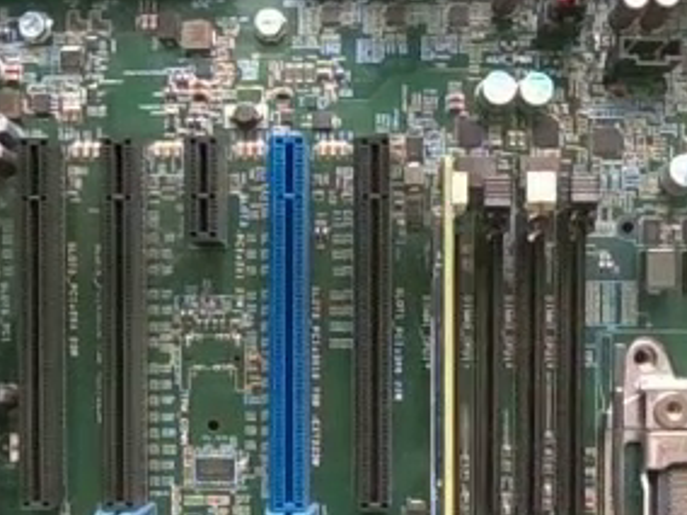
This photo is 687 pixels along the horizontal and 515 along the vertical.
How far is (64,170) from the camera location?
0.798 ft

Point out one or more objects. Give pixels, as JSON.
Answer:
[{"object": "ram", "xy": [448, 400]}]

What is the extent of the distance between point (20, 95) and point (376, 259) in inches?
3.87

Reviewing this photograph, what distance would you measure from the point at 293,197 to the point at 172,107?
41 millimetres

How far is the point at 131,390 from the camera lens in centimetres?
23.1

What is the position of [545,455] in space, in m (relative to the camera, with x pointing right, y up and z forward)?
(0.050, -0.049, 0.231)

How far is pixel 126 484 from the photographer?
0.23 m

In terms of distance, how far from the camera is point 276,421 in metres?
0.23

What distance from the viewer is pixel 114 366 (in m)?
0.23

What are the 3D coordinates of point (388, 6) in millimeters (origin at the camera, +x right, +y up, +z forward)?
(11, 62, 245)

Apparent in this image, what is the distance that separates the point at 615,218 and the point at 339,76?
3.05 inches

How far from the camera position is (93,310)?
24.1cm

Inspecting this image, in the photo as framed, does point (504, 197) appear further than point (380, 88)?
No

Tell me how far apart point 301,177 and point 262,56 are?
35mm

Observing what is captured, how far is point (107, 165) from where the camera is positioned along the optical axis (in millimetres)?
236

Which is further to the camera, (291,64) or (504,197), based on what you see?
(291,64)

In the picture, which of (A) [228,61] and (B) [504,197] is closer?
(B) [504,197]

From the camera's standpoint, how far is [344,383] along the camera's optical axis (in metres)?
0.24
